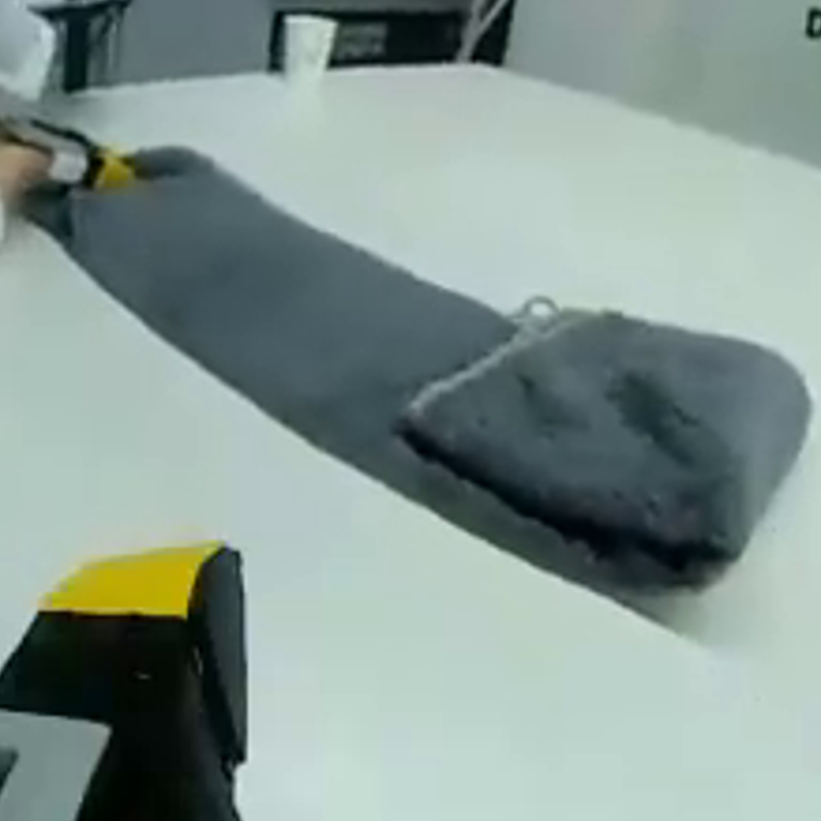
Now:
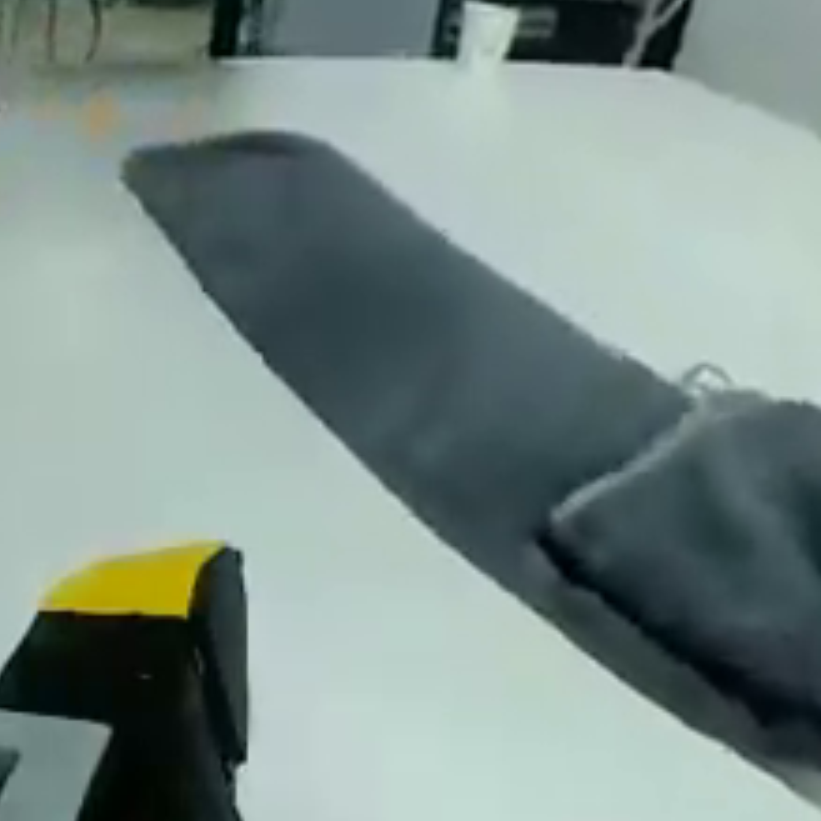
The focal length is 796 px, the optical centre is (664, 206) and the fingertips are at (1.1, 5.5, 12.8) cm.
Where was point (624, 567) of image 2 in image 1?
[473, 447]
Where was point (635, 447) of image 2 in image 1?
[475, 356]
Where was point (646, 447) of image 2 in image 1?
[484, 355]
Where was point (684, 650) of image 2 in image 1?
[530, 508]
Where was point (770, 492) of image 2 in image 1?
[597, 385]
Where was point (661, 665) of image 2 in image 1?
[511, 521]
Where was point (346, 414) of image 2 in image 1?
[230, 364]
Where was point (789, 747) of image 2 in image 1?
[629, 576]
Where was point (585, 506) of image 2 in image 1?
[434, 401]
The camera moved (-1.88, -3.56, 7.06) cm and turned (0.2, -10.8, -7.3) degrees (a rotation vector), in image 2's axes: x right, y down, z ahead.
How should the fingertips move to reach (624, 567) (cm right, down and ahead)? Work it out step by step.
Match in image 1: (473, 447)
Lens distortion: too large to triangulate
Estimated depth ≈ 27.0 cm
Right of the camera ≈ -1.5 cm
Down from the camera ≈ 13.2 cm
Offset = (right, down, depth) - fingertips = (-1.5, 13.2, 27.0) - (1.1, 5.5, 12.8) = (-2.6, 7.7, 14.2) cm
Between the fingers? no
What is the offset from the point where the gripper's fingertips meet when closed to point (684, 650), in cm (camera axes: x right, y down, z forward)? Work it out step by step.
Match in image 1: (530, 508)
Lens distortion: too large to triangulate
Estimated depth ≈ 24.7 cm
Right of the camera ≈ 0.7 cm
Down from the camera ≈ 15.5 cm
Offset = (right, down, depth) - fingertips = (0.7, 15.5, 24.7) - (1.1, 5.5, 12.8) = (-0.4, 10.0, 11.9) cm
Between the fingers? no
